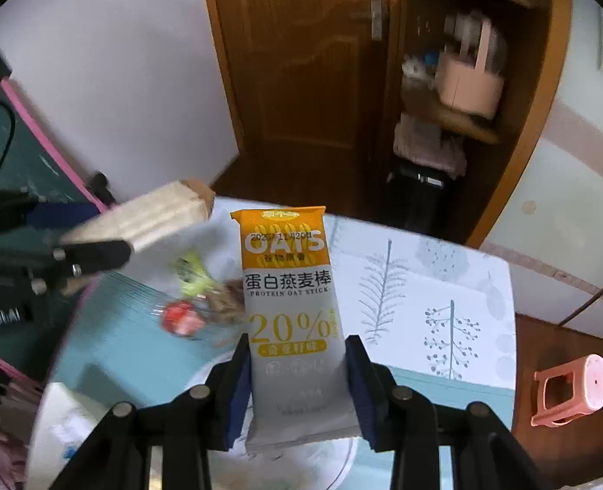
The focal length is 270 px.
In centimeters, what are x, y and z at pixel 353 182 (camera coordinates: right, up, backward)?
(29.7, 36.0, -148.6)

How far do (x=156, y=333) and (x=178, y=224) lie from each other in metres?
0.23

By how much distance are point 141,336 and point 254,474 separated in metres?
0.23

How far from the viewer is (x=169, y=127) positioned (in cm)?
100.9

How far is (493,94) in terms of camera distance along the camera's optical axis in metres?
0.50

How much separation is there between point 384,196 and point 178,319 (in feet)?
3.50

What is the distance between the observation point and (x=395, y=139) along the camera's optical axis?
0.95 metres

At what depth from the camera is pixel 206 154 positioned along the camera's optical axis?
1.33 metres

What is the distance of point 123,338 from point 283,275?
0.33 m

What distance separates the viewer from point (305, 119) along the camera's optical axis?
4.347 feet

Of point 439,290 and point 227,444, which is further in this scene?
point 439,290

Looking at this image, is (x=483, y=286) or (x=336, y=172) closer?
(x=483, y=286)

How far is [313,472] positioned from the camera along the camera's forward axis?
196mm

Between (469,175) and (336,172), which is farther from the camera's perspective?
(336,172)

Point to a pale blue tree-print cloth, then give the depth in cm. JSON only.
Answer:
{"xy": [422, 302], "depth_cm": 31.0}

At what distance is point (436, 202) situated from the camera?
0.95 meters

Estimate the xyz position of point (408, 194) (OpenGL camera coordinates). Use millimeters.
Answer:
(423, 205, -990)

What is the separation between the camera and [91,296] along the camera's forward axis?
34.6cm

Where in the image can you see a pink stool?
(574, 390)
